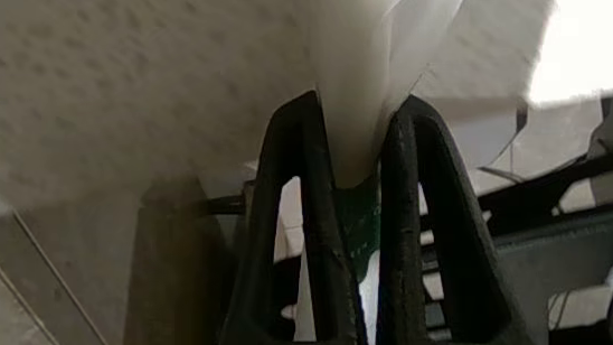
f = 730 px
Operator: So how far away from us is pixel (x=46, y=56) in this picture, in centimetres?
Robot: Estimated at 13.3 cm.
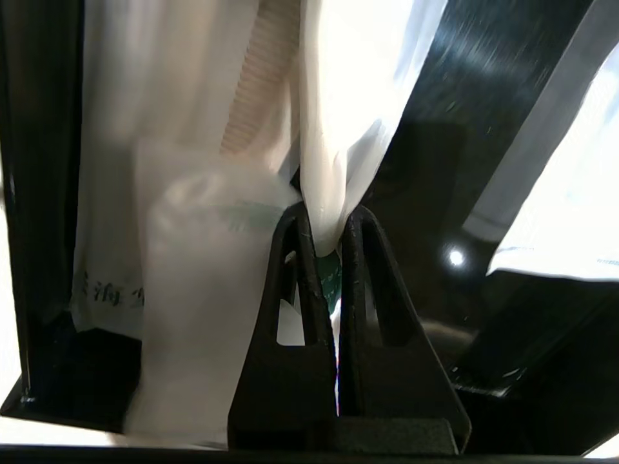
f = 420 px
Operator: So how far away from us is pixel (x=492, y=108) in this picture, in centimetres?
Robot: Estimated at 13.4 cm.
